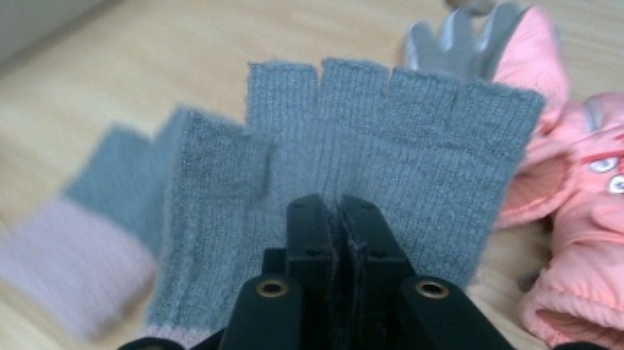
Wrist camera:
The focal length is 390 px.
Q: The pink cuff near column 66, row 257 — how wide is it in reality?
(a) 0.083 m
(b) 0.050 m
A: (b)
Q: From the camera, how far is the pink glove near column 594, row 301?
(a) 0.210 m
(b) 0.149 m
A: (b)
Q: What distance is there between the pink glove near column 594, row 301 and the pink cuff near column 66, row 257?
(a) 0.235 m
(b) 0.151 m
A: (a)
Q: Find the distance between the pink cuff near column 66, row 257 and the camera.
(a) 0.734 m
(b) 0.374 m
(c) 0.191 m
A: (c)
